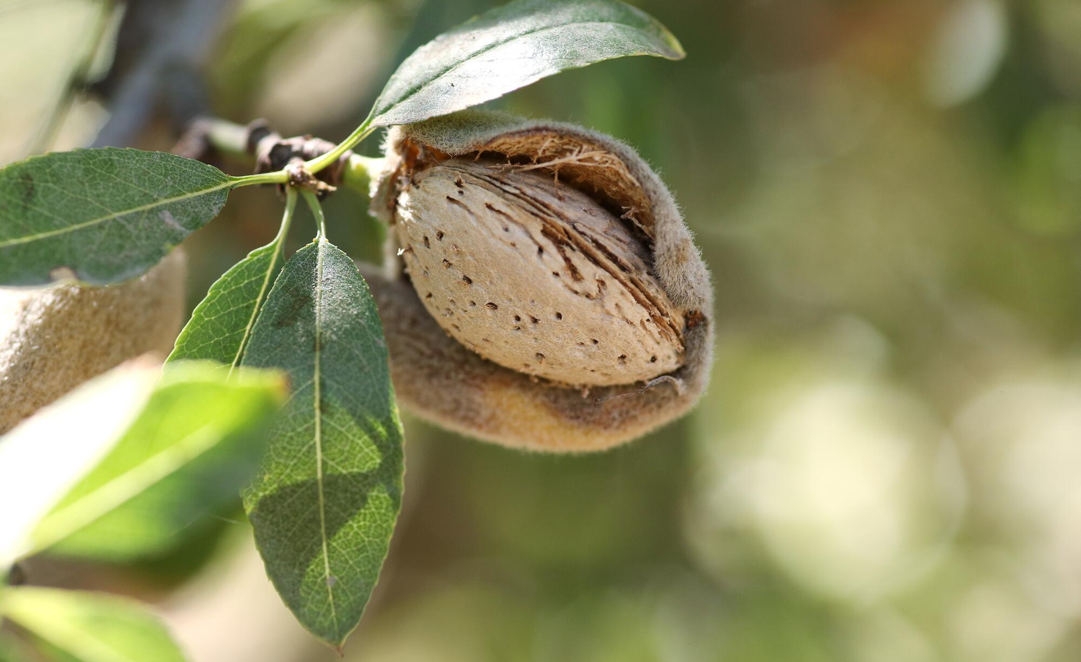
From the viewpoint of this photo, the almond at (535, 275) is 10.4 cm away.
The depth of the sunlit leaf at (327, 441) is 9.9 cm.
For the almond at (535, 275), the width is 2.0 cm.
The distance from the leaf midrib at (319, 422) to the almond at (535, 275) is 2.6 cm.
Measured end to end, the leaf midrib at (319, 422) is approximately 3.8 cm.
